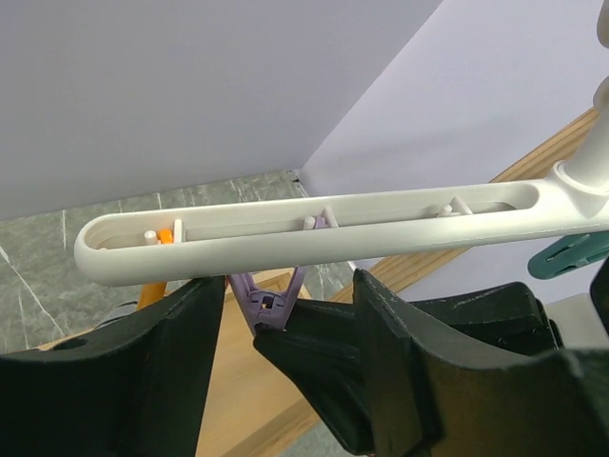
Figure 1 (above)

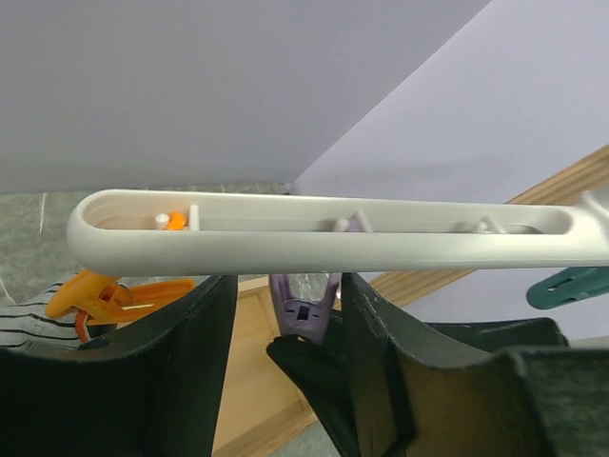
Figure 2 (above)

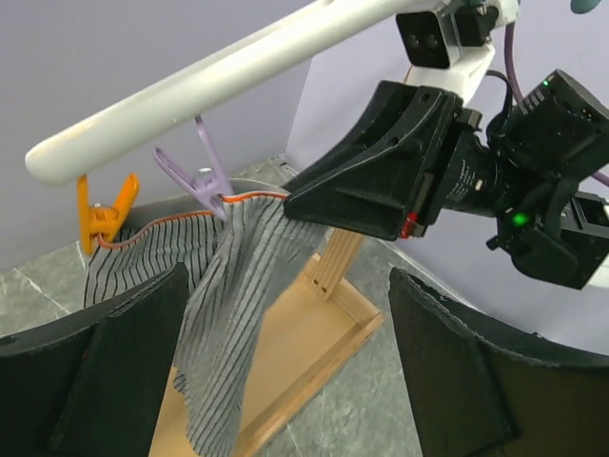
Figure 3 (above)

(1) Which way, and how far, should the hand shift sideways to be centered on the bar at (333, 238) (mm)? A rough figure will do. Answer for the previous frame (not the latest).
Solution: Right 15 mm
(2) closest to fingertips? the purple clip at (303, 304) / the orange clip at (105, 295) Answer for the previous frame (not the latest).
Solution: The purple clip
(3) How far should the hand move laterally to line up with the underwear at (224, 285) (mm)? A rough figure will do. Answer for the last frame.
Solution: Left 47 mm
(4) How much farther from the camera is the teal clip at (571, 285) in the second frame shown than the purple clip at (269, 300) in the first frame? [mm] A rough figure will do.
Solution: 29 mm
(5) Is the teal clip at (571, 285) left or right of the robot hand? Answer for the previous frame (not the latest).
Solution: Right
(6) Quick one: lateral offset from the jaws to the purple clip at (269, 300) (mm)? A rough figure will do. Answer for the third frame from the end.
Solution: Left 9 mm
